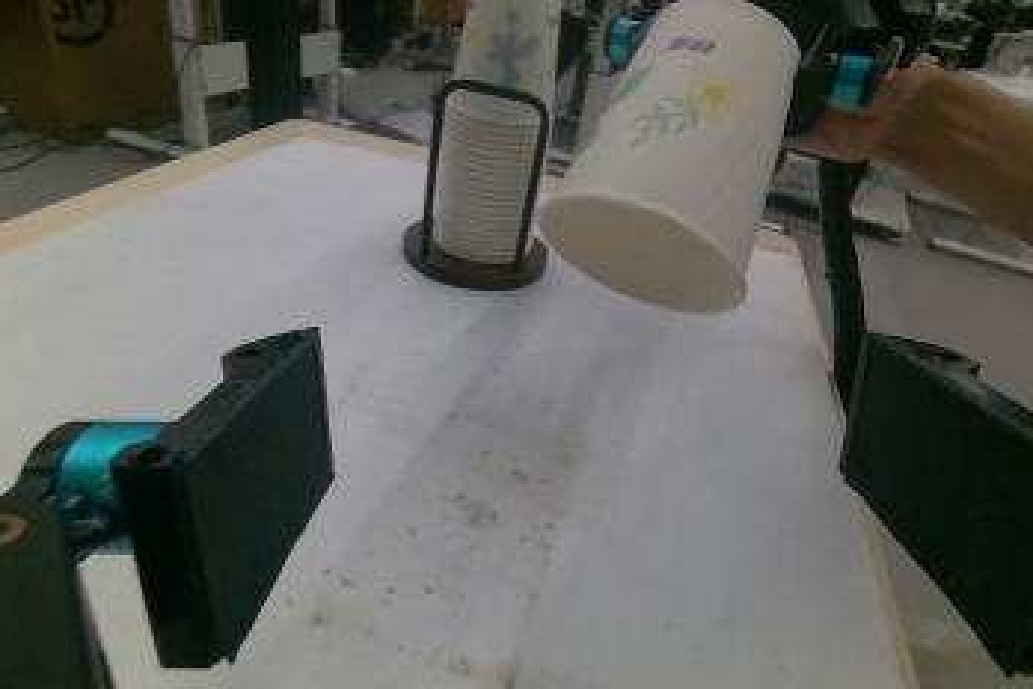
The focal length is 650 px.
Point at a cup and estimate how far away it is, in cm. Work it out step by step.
Location: (672, 147)
Edge pixels: (595, 129), (772, 170)
Size in pixels = √((772 - 595)² + (170 - 129)²) = 182 px
Real size ≈ 5.4 cm
Depth = focal length · real size / size in pixels = 650 · 5.4 / 182 = 19.3 cm
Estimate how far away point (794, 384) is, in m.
0.407
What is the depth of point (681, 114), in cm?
18.3
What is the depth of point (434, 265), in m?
0.437
